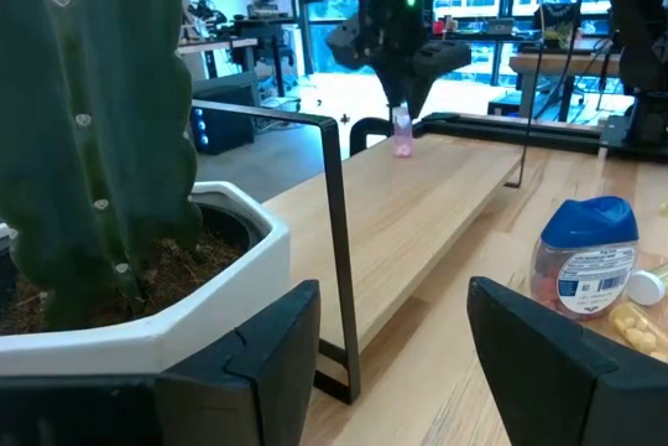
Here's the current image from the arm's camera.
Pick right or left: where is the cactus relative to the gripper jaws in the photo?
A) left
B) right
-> A) left
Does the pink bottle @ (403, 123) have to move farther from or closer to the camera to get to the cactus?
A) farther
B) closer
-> B) closer
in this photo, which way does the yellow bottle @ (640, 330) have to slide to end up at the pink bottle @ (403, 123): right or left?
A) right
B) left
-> B) left
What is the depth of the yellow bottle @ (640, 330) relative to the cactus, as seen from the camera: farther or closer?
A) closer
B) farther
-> B) farther
